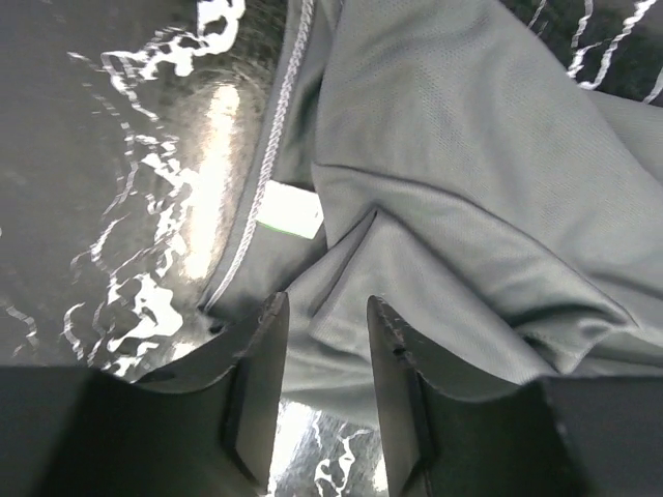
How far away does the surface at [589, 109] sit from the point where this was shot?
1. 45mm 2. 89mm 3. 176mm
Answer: 3
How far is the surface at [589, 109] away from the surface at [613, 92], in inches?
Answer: 0.4in
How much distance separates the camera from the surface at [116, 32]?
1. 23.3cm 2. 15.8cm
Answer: 2
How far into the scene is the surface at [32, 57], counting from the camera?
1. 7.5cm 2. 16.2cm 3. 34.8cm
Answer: 2
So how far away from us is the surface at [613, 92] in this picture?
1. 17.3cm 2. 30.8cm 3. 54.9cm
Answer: 1
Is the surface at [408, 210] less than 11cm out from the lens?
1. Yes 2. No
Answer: 2
